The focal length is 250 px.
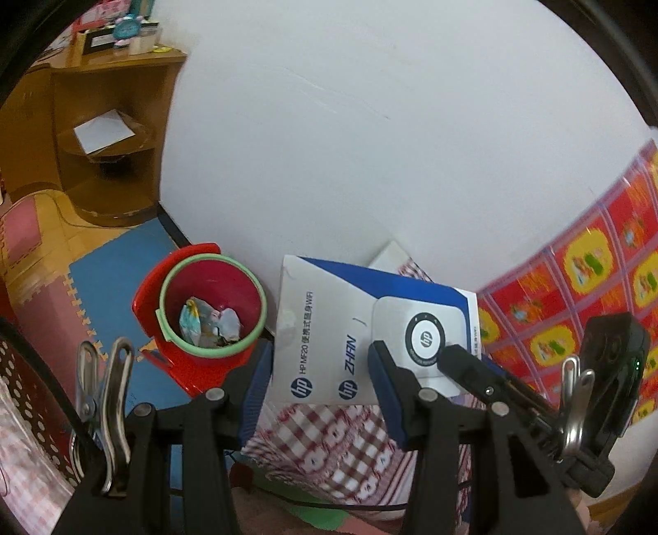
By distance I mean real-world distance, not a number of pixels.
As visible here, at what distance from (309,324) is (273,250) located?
22.90 inches

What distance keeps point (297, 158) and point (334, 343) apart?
0.468 m

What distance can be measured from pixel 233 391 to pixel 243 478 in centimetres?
95.6

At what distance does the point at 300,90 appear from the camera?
0.392 metres

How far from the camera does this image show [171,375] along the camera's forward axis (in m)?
0.587

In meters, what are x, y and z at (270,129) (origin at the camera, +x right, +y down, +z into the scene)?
(-0.106, -0.335, 0.477)

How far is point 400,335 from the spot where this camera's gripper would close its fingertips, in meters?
0.046

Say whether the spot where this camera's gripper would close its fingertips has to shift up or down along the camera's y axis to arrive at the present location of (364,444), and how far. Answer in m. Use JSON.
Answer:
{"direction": "down", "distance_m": 0.146}

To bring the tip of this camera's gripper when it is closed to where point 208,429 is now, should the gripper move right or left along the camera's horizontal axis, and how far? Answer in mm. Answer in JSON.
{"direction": "left", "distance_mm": 32}

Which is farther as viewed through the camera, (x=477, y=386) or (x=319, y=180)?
(x=319, y=180)

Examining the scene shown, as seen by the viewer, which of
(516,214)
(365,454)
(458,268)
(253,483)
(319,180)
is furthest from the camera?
(253,483)

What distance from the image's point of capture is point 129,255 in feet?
2.897

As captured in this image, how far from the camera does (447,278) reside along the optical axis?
44.4 centimetres

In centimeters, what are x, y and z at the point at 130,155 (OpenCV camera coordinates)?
(-92.0, -61.3, 86.3)

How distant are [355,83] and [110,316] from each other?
1081 mm

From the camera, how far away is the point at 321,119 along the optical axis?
1.345 ft

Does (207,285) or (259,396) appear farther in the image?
(207,285)

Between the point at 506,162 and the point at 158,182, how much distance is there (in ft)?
3.793

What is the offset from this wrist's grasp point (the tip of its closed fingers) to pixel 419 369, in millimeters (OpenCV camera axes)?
(58, 16, 1)

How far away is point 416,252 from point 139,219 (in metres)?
1.157

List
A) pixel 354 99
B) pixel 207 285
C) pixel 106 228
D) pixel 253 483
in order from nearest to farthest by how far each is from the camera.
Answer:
pixel 354 99 < pixel 207 285 < pixel 253 483 < pixel 106 228

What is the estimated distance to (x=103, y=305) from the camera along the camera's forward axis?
736mm

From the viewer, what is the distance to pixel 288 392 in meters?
0.110

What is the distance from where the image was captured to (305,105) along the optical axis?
0.406m

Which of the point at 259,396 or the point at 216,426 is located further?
the point at 259,396

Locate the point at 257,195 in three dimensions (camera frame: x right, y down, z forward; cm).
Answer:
(-15.6, -21.9, 60.4)

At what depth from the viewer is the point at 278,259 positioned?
690mm
